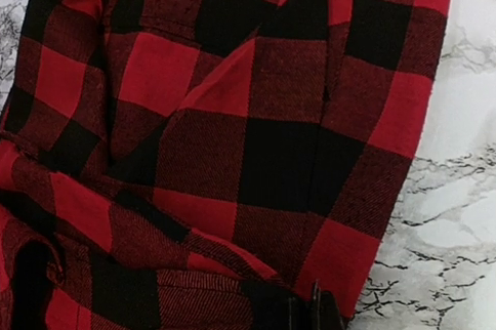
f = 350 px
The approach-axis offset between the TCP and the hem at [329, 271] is 0.041 m.
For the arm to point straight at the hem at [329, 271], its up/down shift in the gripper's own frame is 0.026 m down.
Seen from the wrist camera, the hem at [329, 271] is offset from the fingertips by 0.016 m to the right.
